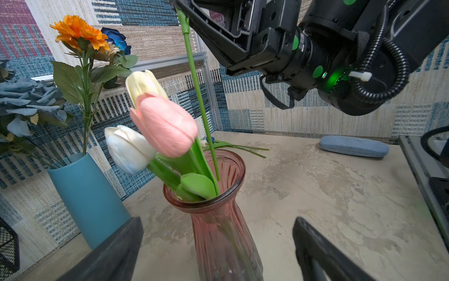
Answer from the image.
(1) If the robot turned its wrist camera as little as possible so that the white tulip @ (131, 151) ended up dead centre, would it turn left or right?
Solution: left
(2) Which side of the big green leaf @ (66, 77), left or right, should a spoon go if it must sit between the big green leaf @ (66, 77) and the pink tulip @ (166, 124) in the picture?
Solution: right
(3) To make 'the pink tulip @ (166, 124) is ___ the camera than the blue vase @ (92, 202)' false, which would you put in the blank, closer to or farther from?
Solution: farther from
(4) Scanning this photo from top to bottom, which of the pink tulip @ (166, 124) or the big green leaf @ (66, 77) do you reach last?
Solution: the pink tulip
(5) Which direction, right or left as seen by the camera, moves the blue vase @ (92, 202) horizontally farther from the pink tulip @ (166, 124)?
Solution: left
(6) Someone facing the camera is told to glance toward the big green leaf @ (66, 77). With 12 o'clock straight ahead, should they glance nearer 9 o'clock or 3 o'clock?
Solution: 3 o'clock
